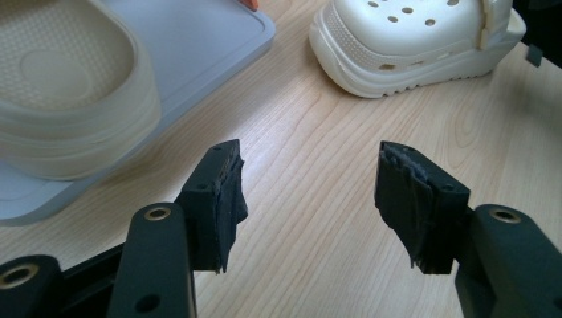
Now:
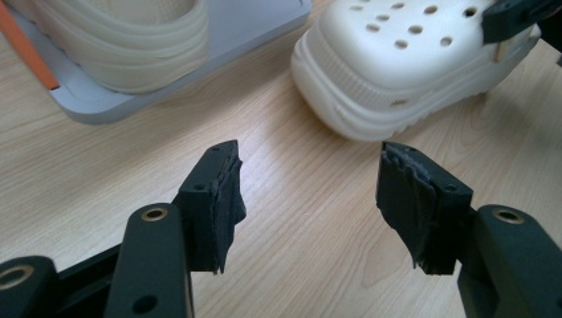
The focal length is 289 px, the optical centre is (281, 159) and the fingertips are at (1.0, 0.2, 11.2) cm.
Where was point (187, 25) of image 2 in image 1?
[128, 97]
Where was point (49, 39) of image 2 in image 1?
out of view
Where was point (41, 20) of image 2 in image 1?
out of view
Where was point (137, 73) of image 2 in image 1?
[70, 162]
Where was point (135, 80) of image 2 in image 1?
[70, 168]
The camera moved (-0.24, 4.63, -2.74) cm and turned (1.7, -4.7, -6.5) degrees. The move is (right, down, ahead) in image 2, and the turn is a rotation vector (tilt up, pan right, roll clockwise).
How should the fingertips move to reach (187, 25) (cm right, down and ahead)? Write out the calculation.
Match in image 1: (128, 97)
Lens distortion: small
Without the rotation = (128, 97) rotated by (-1.7, 4.7, 6.5) degrees = (165, 93)
Disparity in y = 93 - 25 = 68 px
Pixels from centre = 93 - 159 = -66 px
Depth = (focal length * move down - pixels from centre * move ahead) / disparity = (289 * 4.63 - (-66) * (-2.74)) / 68 = (1338.07 - 180.84) / 68 = 1157.23 / 68 = 17.0 cm
Right of the camera = (x - centre x) * depth / focal length = (187 - 281) * 17.0 / 289 = -5.5 cm
Down from the camera = (y - centre y) * depth / focal length = (25 - 159) * 17.0 / 289 = -7.9 cm
From the fingertips = (right, down, depth) - fingertips = (-5.5, -7.9, 17.0) - (1.0, 0.2, 11.2) = (-6.5, -8.1, 5.8) cm
Between the fingers? no
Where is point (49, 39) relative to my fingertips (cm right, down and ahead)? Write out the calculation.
Match in image 1: out of view, so can't triangulate
Estimated depth ≈ 19.6 cm
Right of the camera ≈ -15.9 cm
Down from the camera ≈ -8.3 cm
From the fingertips = (right, down, depth) - fingertips = (-15.9, -8.3, 19.6) - (1.0, 0.2, 11.2) = (-16.9, -8.5, 8.4) cm
Between the fingers? no
